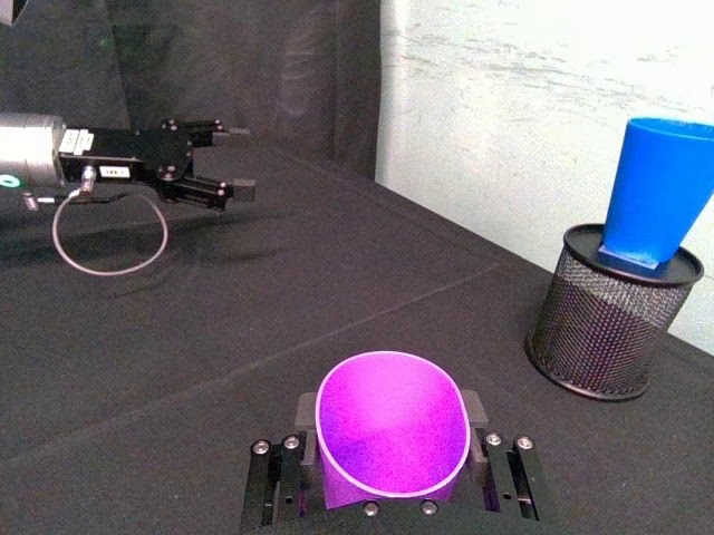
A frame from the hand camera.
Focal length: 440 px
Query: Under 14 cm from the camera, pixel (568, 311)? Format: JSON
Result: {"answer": false}
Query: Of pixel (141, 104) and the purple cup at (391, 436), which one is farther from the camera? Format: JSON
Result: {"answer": "pixel (141, 104)"}
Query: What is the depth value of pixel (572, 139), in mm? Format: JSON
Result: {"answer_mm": 680}
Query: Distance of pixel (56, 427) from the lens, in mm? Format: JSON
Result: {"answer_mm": 261}
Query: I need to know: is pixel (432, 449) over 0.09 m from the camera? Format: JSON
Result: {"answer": true}
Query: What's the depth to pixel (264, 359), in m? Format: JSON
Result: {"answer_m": 0.32}
